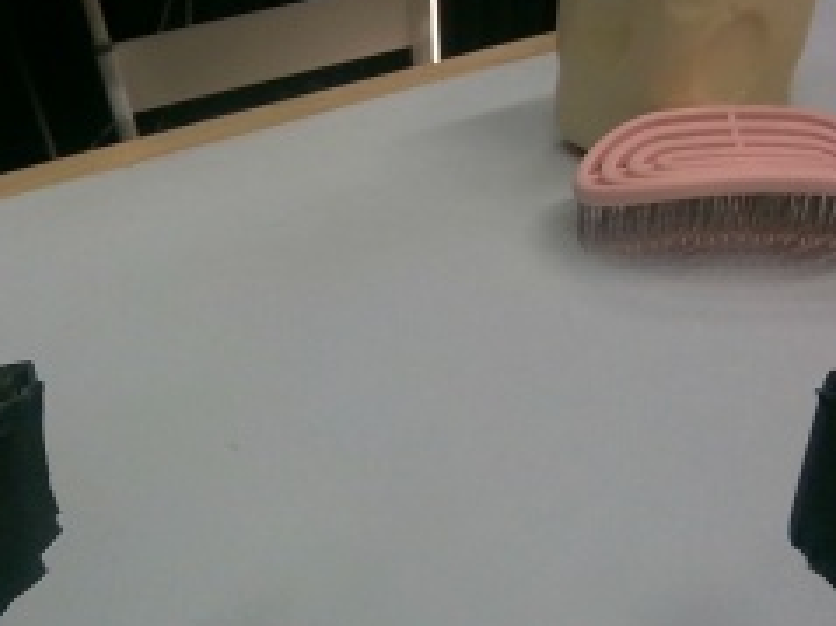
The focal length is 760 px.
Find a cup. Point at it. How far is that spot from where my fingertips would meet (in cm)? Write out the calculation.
Where the fingertips would meet: at (418, 412), depth ≈ 11.2 cm
Cup: at (680, 19), depth ≈ 28.6 cm
Ahead = object depth - fingertip depth = 28.6 - 11.2 = 17.4 cm
Right of the fingertips ≈ 11.6 cm
Down from the fingertips ≈ -13.9 cm
Straight-line distance = √(ahead² + right² + down²) = √(17.4² + 11.6² + (-13.9)²) = 25.1 cm
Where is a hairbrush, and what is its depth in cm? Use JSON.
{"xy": [722, 176], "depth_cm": 26.0}
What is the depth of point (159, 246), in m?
0.332
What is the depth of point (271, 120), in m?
0.507
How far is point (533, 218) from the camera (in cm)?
31.9
